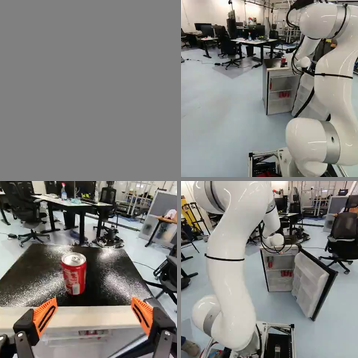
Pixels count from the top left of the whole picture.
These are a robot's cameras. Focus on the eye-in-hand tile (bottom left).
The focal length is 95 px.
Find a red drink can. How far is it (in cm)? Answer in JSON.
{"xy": [74, 273], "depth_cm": 21.1}
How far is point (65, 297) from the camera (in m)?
0.26
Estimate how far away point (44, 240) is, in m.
2.20
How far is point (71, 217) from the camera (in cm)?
285.6
